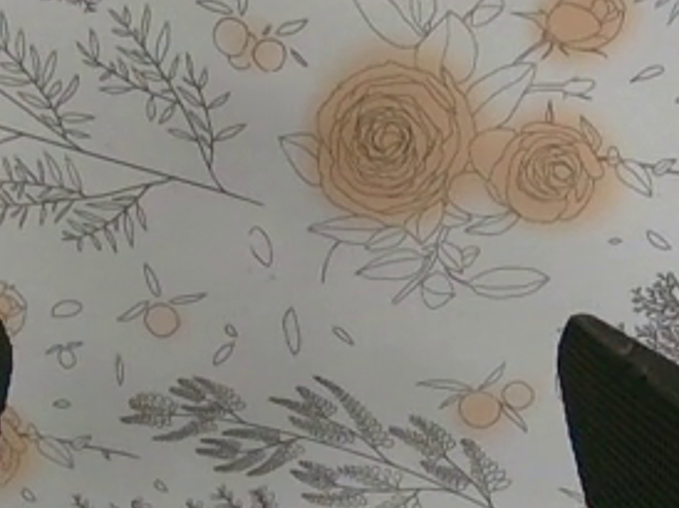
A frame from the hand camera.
Q1. the depth at point (467, 147)?
A1. 25.0 centimetres

Q2. Report the depth value at point (442, 117).
A2. 24.8 centimetres

Q3. Where along the depth axis is point (43, 112), counting from the camera?
A3. 24.4 centimetres

Q4. Depth reading at point (372, 467)?
A4. 27.2 centimetres

Q5. Depth of point (142, 164) from the viewer?
A5. 24.8 centimetres

